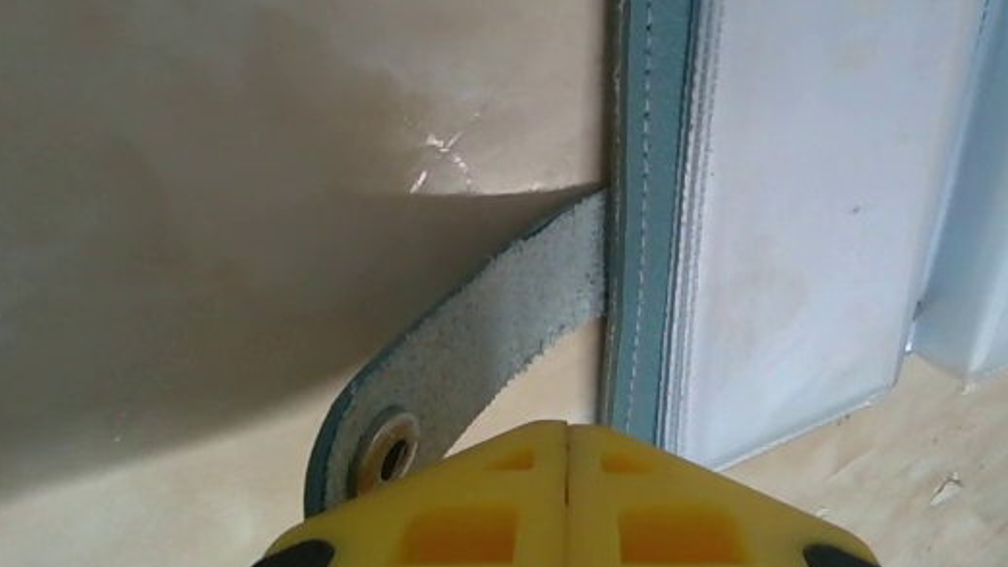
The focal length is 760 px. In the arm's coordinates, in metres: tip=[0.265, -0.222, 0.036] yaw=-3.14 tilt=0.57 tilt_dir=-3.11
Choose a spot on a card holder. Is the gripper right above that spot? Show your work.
Card holder: at (827, 159)
Where the gripper would land: (495, 376)
Error right in the image: about 0.055 m
Error up in the image: about 0.024 m
Image right, in the arm's axes = (cos(yaw), sin(yaw)) = (cos(-3.14), sin(-3.14)) = (-1.000, -0.002)
Image up, in the arm's axes = (-sin(yaw), cos(yaw)) = (0.002, -1.000)
Move = error right * image right + error up * image up = 0.055 * (-1.000, -0.002) + 0.024 * (0.002, -1.000) = (-0.055, -0.024) m
Target = tip + move = (0.265, -0.222) + (-0.055, -0.024) = (0.210, -0.246) m
Distance to move = sqrt((-0.055)^2 + (-0.024)^2) = 0.060 m
Lined up (within 0.02 m)? 0.060 >= 0.02, so no
